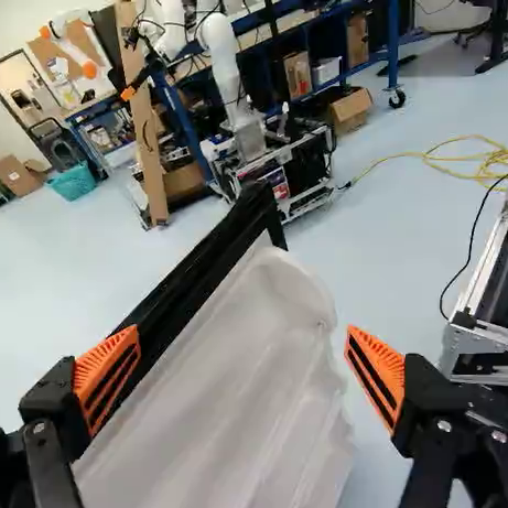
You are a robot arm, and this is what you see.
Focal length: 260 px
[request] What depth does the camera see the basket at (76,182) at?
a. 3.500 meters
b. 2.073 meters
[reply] a
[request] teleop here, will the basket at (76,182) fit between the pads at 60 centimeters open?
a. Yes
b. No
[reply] a
